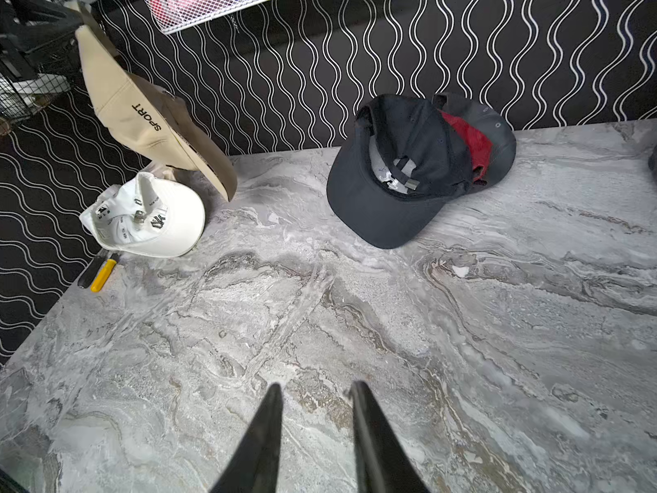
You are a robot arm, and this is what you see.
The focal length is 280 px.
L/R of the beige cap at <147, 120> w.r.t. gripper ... Left
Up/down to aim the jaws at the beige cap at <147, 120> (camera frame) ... Up
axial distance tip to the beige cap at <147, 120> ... 36.1 cm
